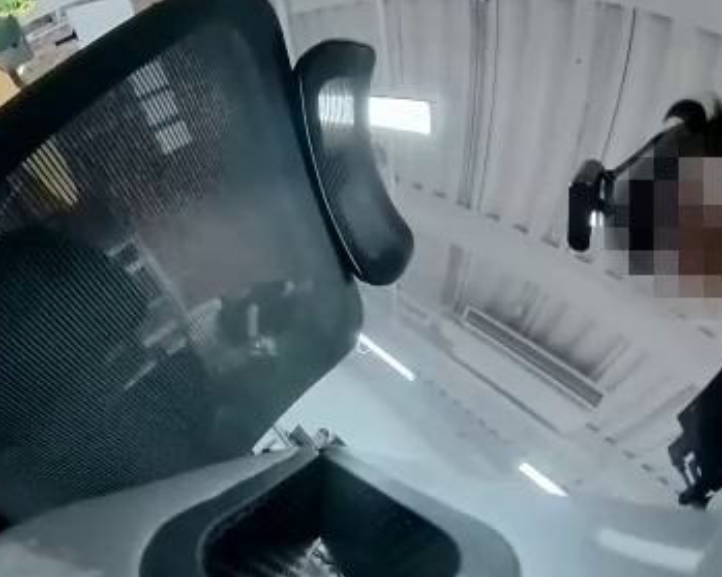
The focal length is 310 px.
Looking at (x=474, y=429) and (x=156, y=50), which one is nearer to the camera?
(x=156, y=50)

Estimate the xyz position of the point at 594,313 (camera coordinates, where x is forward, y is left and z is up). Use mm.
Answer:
(1786, -1481, -153)

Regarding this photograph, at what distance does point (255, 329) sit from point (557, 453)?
368.1 centimetres

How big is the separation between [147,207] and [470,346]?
2.85 meters

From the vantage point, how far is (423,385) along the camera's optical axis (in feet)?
13.36

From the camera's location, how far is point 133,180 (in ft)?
0.63

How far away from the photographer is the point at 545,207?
1917 mm

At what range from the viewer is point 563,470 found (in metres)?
2.86

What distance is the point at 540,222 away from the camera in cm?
199.3

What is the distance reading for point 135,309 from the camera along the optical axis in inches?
8.33

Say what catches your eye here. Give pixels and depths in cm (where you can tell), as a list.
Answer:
- curved black mesh backrest (58, 292)
- small padded headrest (356, 168): 41.9 cm

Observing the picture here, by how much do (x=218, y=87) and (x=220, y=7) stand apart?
0.07 m

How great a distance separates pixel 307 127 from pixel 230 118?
9.9 cm

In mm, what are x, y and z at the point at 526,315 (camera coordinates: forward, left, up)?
(2517, -1387, -221)

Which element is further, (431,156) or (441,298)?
(441,298)

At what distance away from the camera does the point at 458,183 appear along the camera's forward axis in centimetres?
230.0

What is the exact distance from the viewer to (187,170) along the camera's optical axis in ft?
0.75

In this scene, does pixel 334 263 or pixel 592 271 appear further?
pixel 592 271
